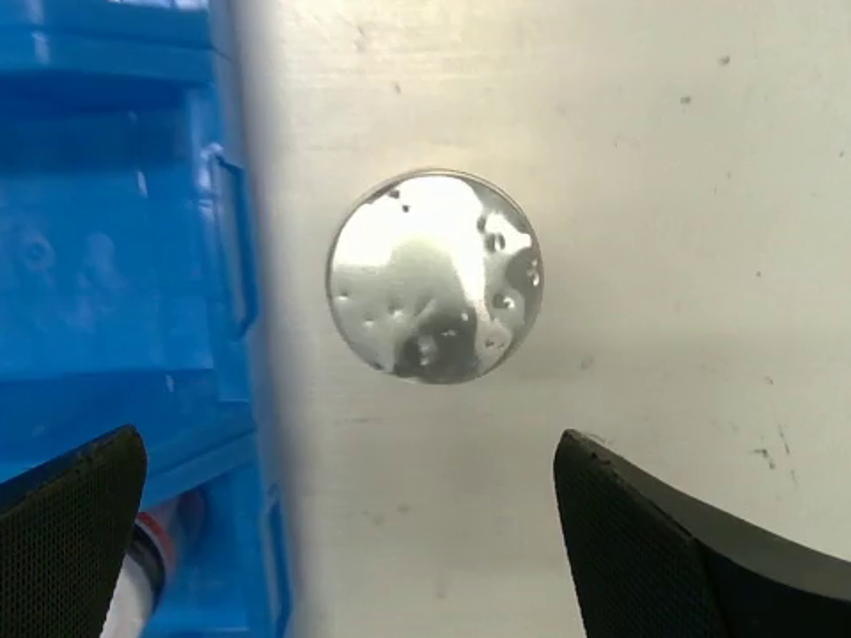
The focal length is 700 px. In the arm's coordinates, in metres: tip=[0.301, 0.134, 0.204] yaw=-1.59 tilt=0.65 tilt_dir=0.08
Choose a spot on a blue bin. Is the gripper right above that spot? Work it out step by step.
Blue bin: pixel (31, 224)
Going straight down, the gripper lands at: (394, 306)
Error right in the image ≈ -0.174 m
Error up in the image ≈ 0.039 m
Image right, in the arm's axes = (cos(yaw), sin(yaw)) = (cos(-1.59), sin(-1.59)) = (-0.019, -1.000)
Image up, in the arm's axes = (-sin(yaw), cos(yaw)) = (1.000, -0.019)
Move = error right · image right + error up · image up = -0.174 · (-0.019, -1.000) + 0.039 · (1.000, -0.019) = (0.042, 0.173) m
Target = tip + move = (0.301, 0.134) + (0.042, 0.173) = (0.343, 0.307) m
Distance to move = √(0.042² + 0.173²) = 0.178 m
Lined up (within 0.02 m)? 0.178 ≥ 0.02, so no
